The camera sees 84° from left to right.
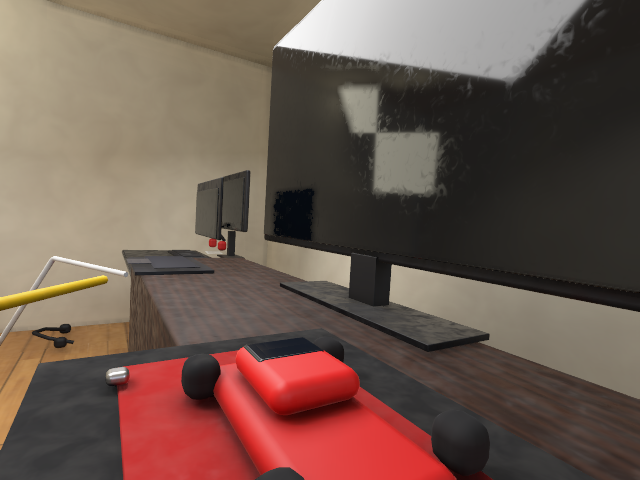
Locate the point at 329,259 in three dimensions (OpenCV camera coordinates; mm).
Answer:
(78, 159, 2890)

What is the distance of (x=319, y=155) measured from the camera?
4.119ft

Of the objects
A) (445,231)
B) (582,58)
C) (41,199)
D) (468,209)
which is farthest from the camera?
(41,199)

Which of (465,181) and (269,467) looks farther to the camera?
(465,181)

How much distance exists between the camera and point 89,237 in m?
3.125

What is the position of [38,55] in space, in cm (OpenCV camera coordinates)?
(-227.2, -148.9, 285.7)

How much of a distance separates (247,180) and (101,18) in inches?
83.11

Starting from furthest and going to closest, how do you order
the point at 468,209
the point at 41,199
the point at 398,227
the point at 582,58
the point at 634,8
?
the point at 41,199 → the point at 398,227 → the point at 468,209 → the point at 582,58 → the point at 634,8

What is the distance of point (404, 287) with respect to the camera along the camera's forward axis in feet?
7.091

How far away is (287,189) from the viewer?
147.1 centimetres

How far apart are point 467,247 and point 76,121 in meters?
3.454

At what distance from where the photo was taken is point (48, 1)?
286.4 centimetres

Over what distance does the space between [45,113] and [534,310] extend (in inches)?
146.13

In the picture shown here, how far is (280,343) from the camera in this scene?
1.523 ft

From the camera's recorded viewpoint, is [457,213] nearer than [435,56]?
Yes

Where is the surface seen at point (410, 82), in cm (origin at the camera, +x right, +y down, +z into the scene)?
(22.6, -39.3, 88.4)

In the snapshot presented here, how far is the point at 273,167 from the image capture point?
5.252 ft

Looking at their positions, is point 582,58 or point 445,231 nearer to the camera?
point 582,58

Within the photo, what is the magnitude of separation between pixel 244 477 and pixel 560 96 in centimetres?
70.5

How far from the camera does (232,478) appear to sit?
1.032ft

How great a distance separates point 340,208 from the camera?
3.724 ft

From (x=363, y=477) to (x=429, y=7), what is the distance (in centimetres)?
95.2

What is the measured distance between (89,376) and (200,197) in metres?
1.380
